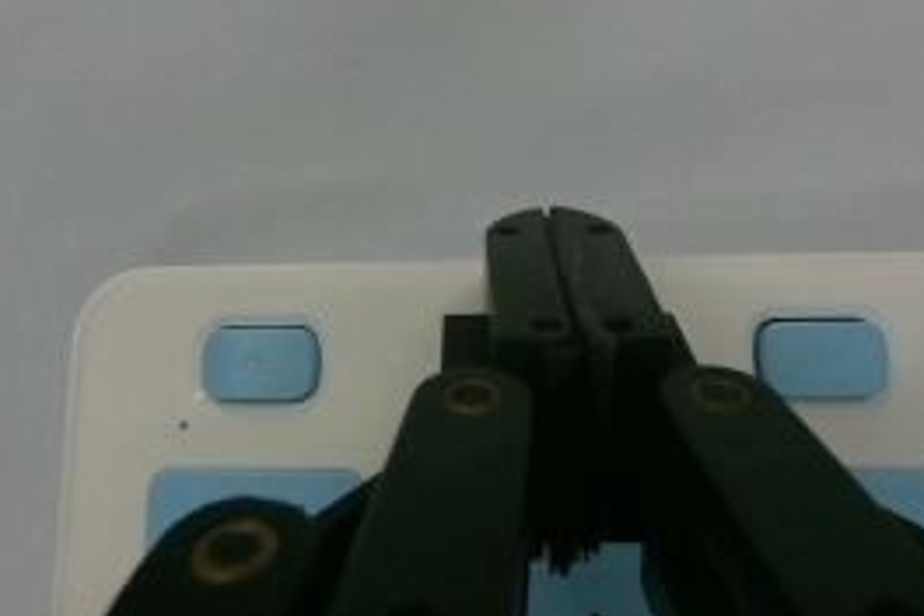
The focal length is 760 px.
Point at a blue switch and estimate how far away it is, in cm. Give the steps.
Position in the image: (260, 358)
Endpoints: (204, 364), (320, 364)
Apparent span = 320 - 204 = 116 px
Actual span: about 1.8 cm
Depth = focal length * actual span / apparent span = 760 * 1.8 / 116 = 11.8 cm
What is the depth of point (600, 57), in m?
0.154
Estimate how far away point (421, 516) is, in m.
0.056
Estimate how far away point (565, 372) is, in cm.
7.7
